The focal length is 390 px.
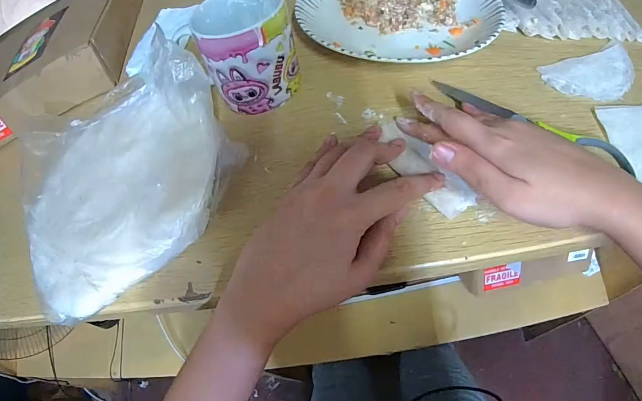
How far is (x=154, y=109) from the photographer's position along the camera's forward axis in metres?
0.359

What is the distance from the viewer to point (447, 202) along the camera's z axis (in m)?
0.273

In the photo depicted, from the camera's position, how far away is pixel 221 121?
0.356m

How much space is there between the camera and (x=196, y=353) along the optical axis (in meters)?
0.251

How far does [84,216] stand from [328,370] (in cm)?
55.8

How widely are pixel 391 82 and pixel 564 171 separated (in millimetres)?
186

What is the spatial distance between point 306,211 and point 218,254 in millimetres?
93

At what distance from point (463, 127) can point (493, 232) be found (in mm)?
81

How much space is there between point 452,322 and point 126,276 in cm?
59.6

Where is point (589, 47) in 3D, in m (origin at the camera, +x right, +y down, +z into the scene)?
(0.298, -0.188, 0.352)

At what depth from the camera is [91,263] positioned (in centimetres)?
28.1

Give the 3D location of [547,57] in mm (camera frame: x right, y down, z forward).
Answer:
(235, -161, 350)

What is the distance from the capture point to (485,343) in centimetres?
118.1

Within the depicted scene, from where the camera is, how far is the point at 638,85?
321 mm

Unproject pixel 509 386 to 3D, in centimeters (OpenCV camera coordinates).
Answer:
(61.9, 61.3, 109.1)

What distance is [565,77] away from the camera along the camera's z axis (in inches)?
13.03

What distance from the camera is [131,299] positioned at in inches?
11.12
